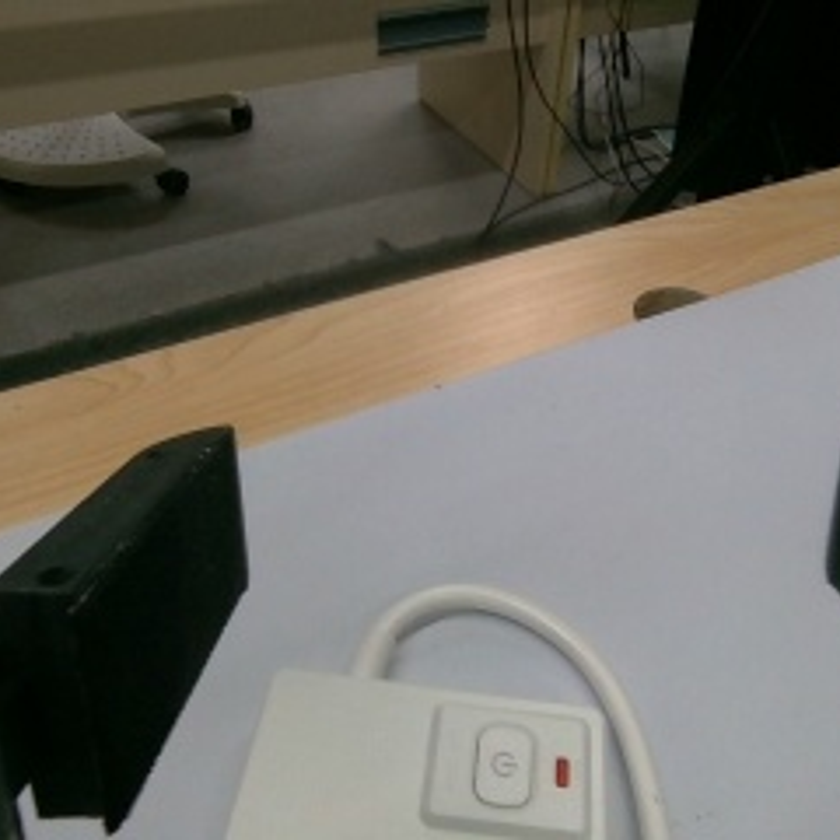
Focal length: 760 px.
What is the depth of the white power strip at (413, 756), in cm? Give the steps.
Actual span ≈ 8.3 cm
Edges: (250, 756), (600, 756)
Span in pixels = 600 − 250 = 350 px
Depth = focal length × actual span ÷ span in pixels = 760 × 8.3 ÷ 350 = 18.0 cm
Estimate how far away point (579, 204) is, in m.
1.664
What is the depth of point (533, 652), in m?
0.226
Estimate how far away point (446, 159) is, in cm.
179.6
